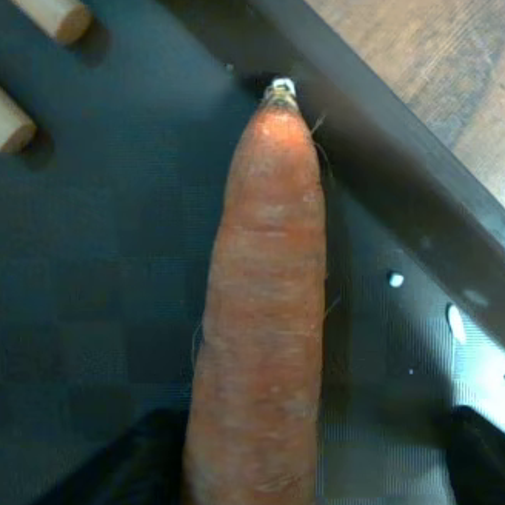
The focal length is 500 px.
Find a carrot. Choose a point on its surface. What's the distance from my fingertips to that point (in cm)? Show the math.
Where the fingertips would meet: pixel (302, 435), depth ≈ 9.5 cm
Carrot: pixel (250, 450), depth ≈ 7.5 cm
Forward = object depth − fingertip depth = 7.5 − 9.5 = -2.0 cm
Right of the fingertips ≈ -0.8 cm
Down from the fingertips ≈ -0.5 cm
Straight-line distance = √(forward² + right² + down²) = √((-2.0)² + (-0.8)² + (-0.5)²) = 2.2 cm
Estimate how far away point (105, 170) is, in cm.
8.9
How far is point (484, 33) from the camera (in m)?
0.09
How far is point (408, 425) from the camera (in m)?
0.10
